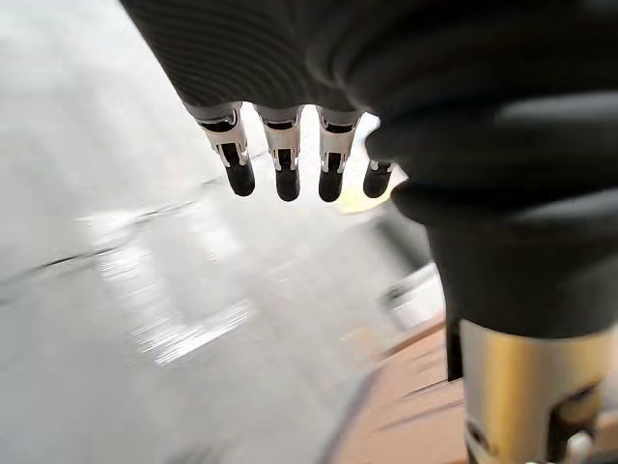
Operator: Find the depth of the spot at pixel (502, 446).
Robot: Depth: 81 millimeters.
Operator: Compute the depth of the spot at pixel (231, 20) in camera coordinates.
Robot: I'd estimate 61 millimeters.
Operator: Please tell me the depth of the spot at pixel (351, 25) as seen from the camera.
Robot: Roughly 53 millimeters.
